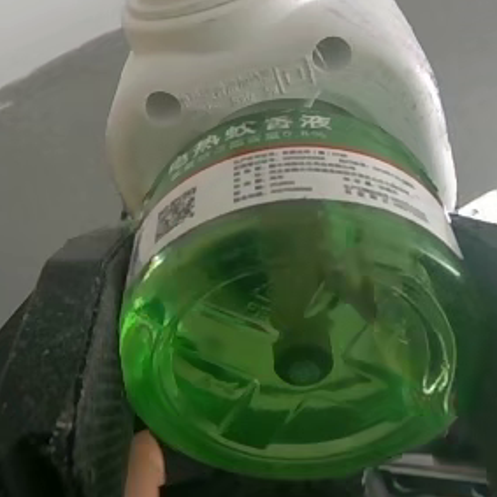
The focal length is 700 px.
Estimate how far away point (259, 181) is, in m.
0.075
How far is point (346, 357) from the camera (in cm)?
7.7
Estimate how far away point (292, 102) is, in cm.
9.6
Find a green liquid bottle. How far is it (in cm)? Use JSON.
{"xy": [301, 322], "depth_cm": 7.6}
